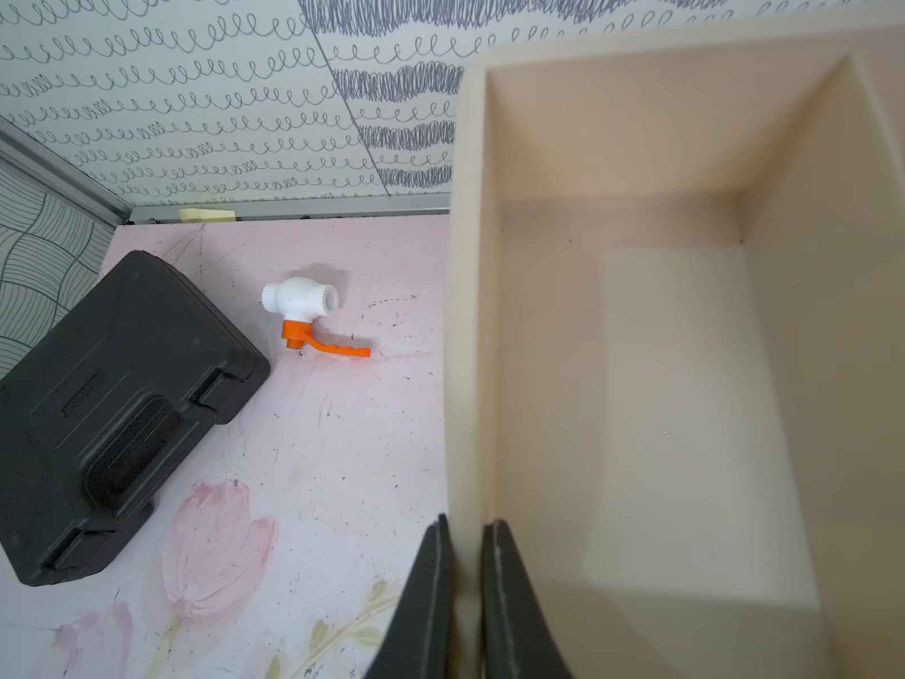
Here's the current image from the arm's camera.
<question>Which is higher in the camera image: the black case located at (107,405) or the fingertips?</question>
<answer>the black case located at (107,405)</answer>
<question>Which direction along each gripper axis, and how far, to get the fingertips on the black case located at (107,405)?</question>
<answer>left 31.7cm, down 12.0cm and forward 20.9cm</answer>
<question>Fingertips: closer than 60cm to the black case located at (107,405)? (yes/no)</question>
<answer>yes</answer>
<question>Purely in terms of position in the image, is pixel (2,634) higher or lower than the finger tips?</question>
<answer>lower</answer>
